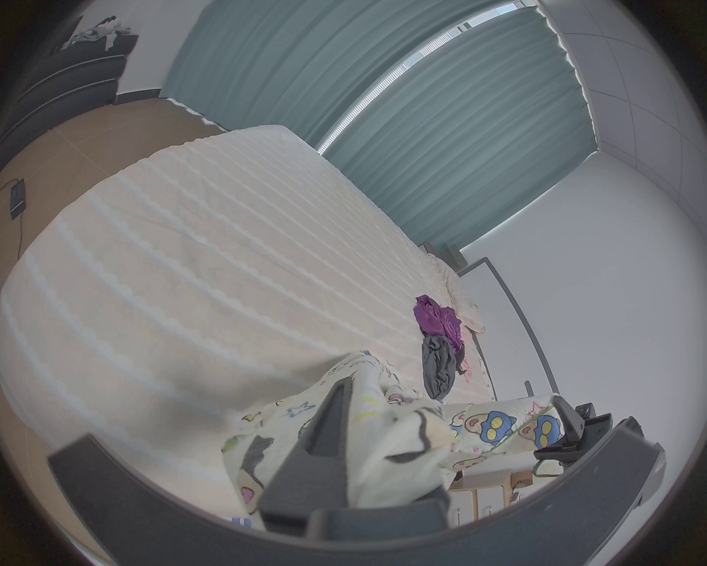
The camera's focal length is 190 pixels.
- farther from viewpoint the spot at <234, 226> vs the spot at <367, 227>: the spot at <367, 227>
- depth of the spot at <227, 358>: 217 mm
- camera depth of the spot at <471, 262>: 1761 mm
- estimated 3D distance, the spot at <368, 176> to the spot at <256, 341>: 1563 mm
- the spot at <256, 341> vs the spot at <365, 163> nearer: the spot at <256, 341>
